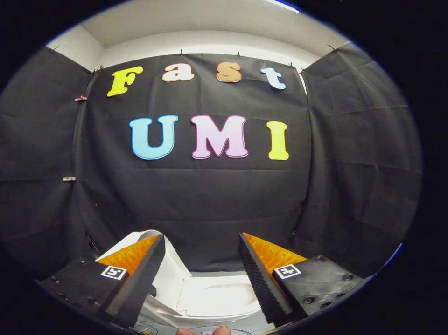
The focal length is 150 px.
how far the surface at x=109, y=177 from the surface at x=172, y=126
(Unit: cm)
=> 60.3 centimeters.
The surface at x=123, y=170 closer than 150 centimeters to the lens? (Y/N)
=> Y.
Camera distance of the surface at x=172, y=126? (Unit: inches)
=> 35.1 inches.
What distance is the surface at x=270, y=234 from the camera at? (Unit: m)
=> 1.091 meters.
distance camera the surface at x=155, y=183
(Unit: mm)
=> 887 millimeters.
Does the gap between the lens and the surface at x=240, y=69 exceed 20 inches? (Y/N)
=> Y.
